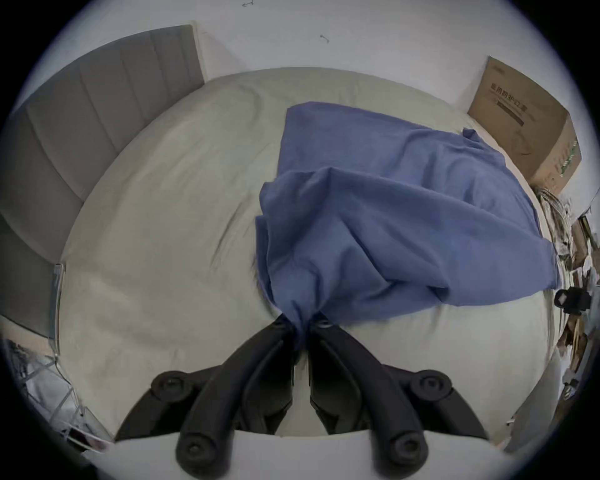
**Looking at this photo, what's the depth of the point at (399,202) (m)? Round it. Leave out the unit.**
0.13

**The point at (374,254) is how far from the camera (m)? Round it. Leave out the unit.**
0.12

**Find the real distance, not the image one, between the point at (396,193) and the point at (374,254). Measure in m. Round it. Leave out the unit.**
0.06

